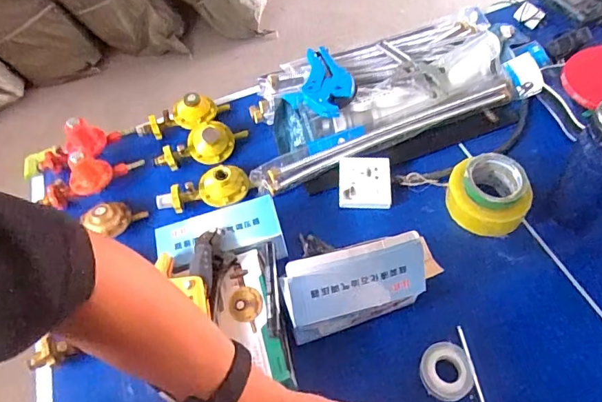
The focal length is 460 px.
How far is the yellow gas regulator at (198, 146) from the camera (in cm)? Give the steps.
Edges: (153, 163), (248, 131)
True size parallel to the image plane ≈ 18.1 cm
Size in pixels = sqrt((248 - 153)^2 + (163 - 131)^2) = 100 px
Distance = focal length * true size / size in pixels = 460 * 18.1 / 100 = 83.3 cm
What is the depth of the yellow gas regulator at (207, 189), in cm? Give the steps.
Edges: (157, 207), (248, 176)
True size parallel to the image plane ≈ 16.2 cm
Size in pixels = sqrt((248 - 157)^2 + (207 - 176)^2) = 96 px
Distance = focal length * true size / size in pixels = 460 * 16.2 / 96 = 77.6 cm
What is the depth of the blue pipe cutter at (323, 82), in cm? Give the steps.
Edges: (326, 48), (294, 108)
True size parallel to the image plane ≈ 13.0 cm
Size in pixels = sqrt((326 - 294)^2 + (108 - 48)^2) = 68 px
Distance = focal length * true size / size in pixels = 460 * 13.0 / 68 = 87.9 cm
